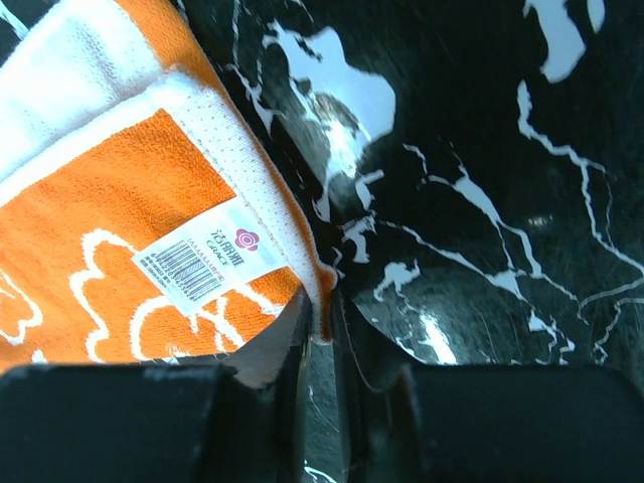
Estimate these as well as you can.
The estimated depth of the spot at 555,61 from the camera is 9 centimetres.
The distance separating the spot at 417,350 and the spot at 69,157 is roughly 15 centimetres.
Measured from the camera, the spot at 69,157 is 14 centimetres away.
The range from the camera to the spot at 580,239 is 11 centimetres.
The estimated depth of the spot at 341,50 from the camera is 10 centimetres.
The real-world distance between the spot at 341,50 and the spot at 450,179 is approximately 4 centimetres.
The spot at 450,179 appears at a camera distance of 11 centimetres.
